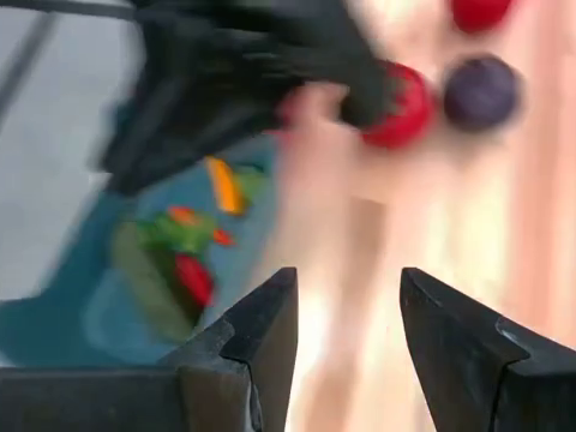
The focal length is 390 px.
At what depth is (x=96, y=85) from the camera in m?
1.513

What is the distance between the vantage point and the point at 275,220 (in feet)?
1.077

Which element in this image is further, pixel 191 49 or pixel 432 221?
pixel 432 221

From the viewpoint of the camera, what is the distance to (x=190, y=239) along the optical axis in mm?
320

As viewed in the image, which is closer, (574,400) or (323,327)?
(574,400)

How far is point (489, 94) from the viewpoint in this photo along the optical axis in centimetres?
28.2

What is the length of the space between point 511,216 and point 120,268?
0.304m

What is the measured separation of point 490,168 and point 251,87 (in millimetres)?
236

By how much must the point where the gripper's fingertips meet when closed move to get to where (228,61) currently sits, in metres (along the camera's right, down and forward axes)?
(-0.040, -0.080, 0.044)

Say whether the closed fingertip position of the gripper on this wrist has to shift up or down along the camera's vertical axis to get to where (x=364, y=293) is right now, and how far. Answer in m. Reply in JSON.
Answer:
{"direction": "down", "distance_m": 0.039}

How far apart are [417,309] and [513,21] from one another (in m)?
0.389

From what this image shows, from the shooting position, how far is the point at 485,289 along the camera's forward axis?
0.915 feet

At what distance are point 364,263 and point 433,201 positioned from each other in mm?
77

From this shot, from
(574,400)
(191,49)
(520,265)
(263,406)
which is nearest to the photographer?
(574,400)

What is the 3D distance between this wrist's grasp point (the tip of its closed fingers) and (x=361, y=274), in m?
0.197

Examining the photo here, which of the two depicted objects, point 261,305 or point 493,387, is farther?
point 261,305

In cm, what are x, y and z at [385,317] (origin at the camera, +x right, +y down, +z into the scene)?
(7.3, 7.6, 28.5)

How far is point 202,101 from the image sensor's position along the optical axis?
0.536ft

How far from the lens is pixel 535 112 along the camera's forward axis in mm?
322

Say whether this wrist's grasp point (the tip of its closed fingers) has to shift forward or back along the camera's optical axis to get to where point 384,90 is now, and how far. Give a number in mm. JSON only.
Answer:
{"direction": "forward", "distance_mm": 26}

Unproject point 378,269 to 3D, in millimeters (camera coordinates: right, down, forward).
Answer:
(71, 42, 298)

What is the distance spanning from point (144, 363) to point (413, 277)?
26.3 centimetres

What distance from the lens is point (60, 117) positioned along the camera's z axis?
58.47 inches

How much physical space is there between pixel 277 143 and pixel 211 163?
0.061m

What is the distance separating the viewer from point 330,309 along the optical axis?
0.294 meters

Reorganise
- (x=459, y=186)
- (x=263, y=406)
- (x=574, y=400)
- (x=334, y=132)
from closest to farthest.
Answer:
1. (x=574, y=400)
2. (x=263, y=406)
3. (x=459, y=186)
4. (x=334, y=132)

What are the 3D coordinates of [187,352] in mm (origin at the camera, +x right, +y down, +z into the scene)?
(-16, 22, 63)
